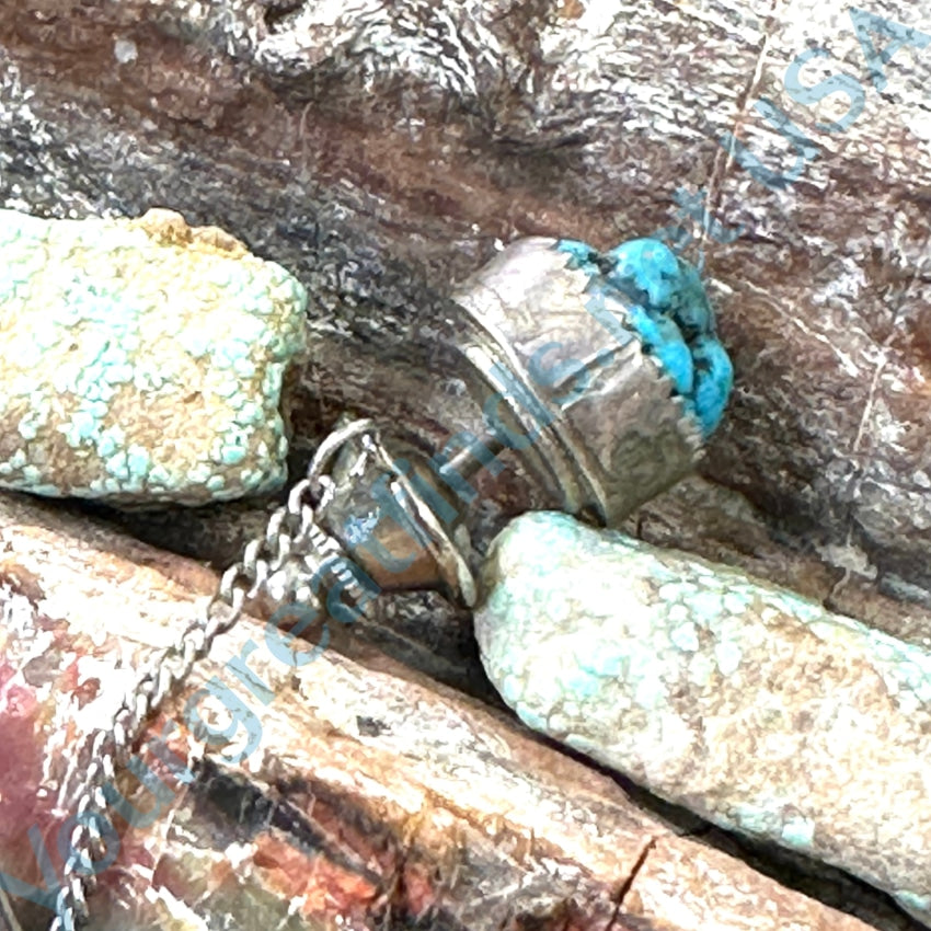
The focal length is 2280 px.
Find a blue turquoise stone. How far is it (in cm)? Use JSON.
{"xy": [664, 318], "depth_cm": 15.4}
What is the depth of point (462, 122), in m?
0.17
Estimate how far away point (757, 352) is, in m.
0.17
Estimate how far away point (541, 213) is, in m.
0.17
